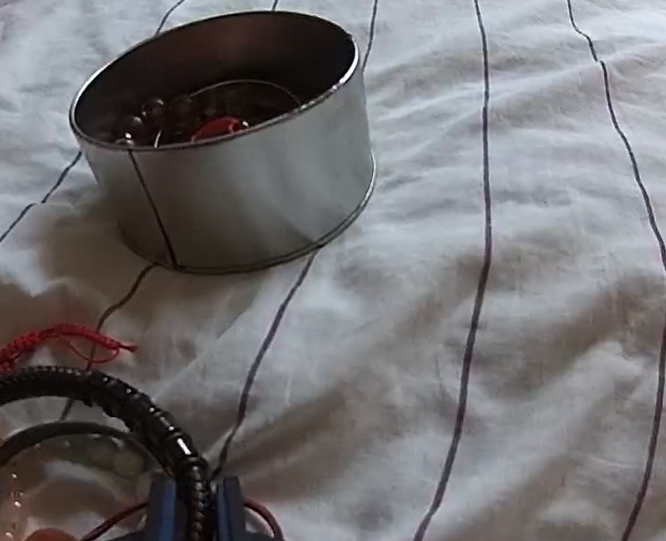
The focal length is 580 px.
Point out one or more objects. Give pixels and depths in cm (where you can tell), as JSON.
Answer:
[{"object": "metal tin", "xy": [250, 196], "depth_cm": 16.6}, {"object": "thin red string", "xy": [259, 516]}, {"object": "black braided bracelet", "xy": [43, 384]}]

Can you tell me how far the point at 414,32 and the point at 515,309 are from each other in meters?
0.17

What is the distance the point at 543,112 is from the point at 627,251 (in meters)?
0.08

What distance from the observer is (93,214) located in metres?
0.20

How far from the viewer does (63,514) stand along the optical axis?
0.401 ft

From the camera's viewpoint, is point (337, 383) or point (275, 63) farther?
point (275, 63)

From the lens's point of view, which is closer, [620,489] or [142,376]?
[620,489]

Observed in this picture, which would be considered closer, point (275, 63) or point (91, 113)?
point (91, 113)

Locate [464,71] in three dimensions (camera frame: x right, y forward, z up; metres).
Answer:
(0.060, 0.237, 0.086)

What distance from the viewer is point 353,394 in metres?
0.14

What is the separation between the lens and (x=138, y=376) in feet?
0.48

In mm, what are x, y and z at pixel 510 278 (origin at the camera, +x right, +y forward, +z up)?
(49, 153, -1)

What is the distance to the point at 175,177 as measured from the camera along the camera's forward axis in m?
0.16

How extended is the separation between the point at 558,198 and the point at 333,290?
3.09 inches

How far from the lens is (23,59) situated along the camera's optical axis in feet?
0.85

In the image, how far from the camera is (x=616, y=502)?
12.1 centimetres

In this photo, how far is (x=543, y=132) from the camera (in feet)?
0.66

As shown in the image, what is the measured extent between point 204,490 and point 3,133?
0.19 meters
